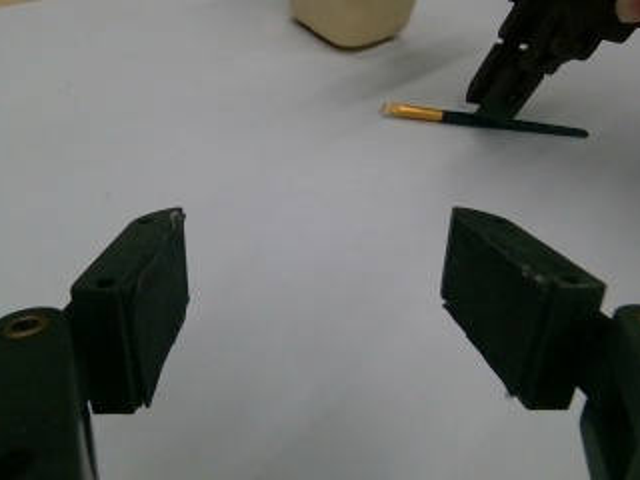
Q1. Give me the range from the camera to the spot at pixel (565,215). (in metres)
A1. Estimated at 0.261 m.

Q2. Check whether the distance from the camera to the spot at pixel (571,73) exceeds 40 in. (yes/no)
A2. No.

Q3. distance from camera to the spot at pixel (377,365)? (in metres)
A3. Looks like 0.179 m.

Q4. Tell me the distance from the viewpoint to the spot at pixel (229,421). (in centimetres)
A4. 15.4 cm from the camera.

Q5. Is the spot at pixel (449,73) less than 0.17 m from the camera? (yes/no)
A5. No.

